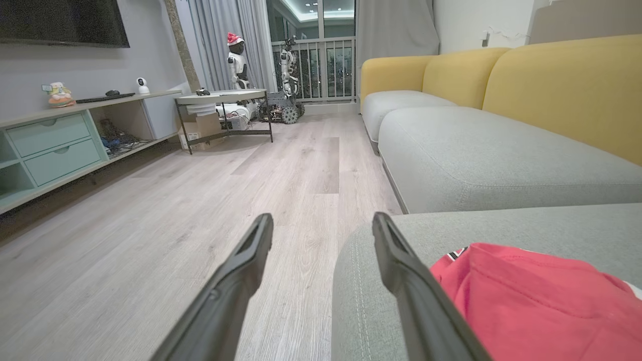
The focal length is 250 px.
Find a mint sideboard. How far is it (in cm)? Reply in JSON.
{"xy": [50, 140], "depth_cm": 123.4}
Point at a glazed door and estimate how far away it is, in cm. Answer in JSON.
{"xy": [321, 60], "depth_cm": 365.1}
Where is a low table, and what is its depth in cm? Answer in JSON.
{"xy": [220, 98], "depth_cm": 201.1}
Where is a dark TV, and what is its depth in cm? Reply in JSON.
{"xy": [60, 22], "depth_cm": 151.7}
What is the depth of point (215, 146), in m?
2.351
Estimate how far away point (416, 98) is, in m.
1.827
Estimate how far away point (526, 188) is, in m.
0.562
